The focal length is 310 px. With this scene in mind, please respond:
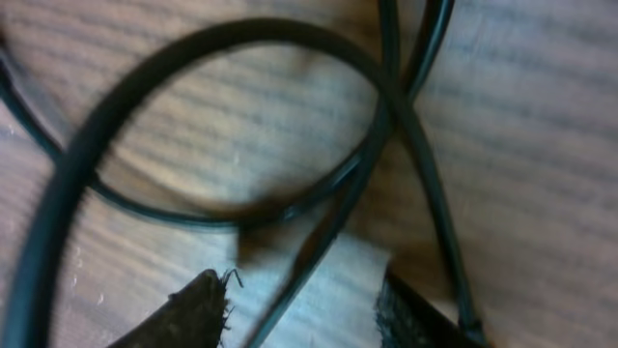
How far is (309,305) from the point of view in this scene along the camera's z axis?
0.105 metres

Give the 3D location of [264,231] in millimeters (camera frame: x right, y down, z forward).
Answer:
(-13, 19, 99)

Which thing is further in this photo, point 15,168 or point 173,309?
point 15,168

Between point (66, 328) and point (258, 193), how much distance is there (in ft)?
0.377

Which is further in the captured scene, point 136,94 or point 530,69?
point 136,94

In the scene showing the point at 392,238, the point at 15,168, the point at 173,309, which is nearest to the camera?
the point at 173,309

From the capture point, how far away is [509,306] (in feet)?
0.298

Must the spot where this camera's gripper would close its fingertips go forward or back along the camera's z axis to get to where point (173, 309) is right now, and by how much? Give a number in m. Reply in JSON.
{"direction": "back", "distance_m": 0.028}

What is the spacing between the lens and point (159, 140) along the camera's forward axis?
0.097 metres

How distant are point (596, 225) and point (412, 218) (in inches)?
1.77

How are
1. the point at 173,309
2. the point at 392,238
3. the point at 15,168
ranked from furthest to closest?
the point at 15,168 → the point at 392,238 → the point at 173,309

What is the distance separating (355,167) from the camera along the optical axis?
87mm

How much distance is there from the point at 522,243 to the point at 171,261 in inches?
4.36

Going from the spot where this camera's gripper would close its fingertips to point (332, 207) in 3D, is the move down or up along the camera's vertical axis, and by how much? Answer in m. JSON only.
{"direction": "up", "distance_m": 0.025}

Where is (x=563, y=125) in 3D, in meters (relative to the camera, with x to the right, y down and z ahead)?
(0.061, -0.011, 0.074)

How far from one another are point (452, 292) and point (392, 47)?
0.236 feet

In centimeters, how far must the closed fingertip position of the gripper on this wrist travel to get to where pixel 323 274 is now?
0.8

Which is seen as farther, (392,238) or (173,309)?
(392,238)

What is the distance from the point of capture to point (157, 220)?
0.107 m

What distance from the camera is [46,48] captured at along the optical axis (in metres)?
0.095

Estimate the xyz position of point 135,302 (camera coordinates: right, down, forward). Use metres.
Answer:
(-0.066, 0.050, 0.121)

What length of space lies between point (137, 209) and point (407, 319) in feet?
0.298

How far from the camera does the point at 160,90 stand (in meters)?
0.092

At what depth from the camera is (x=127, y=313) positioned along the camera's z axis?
0.124 m

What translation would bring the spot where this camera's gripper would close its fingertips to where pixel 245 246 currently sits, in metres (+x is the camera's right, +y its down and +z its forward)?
(-0.020, -0.011, 0.008)

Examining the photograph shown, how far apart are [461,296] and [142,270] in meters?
0.109

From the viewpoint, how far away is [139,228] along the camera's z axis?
109mm
